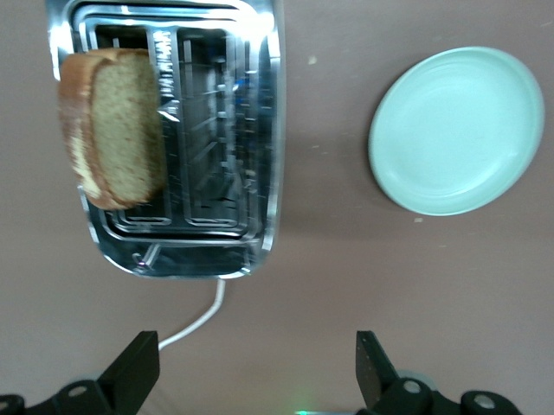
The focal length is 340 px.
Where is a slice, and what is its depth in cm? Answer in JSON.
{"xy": [108, 97], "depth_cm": 20.4}
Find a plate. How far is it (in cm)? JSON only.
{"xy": [459, 124], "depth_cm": 41.0}
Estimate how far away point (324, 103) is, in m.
0.405
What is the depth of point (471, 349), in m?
0.553
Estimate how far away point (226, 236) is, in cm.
27.1
